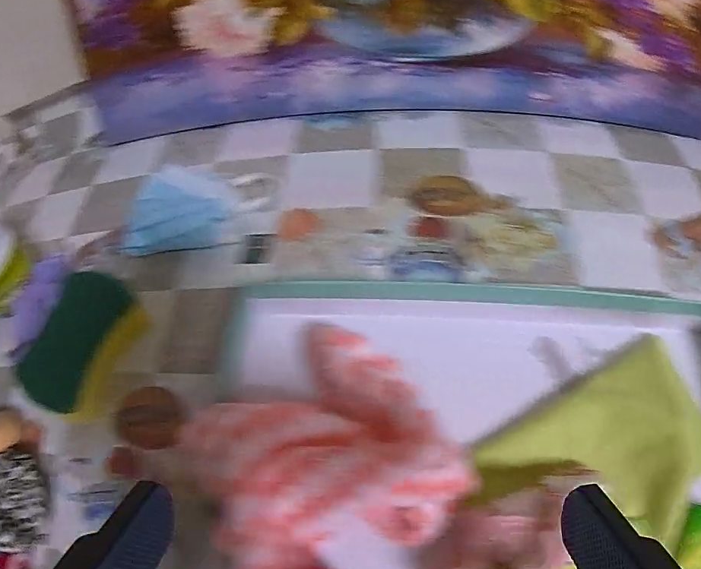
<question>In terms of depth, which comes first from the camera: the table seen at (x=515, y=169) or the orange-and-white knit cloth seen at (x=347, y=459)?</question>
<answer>The orange-and-white knit cloth is the nearer one.</answer>
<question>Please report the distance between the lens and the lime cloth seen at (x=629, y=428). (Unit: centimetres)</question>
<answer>That's 20.2 cm.</answer>
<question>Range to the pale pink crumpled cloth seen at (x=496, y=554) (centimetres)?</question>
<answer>15.8 cm, roughly.</answer>
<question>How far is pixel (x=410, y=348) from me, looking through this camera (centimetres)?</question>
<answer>Close to 25.5 cm.</answer>
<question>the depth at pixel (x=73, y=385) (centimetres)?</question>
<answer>That's 24.3 cm.</answer>
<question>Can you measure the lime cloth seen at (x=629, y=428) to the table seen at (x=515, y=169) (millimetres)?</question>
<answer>Roughly 203 mm.</answer>
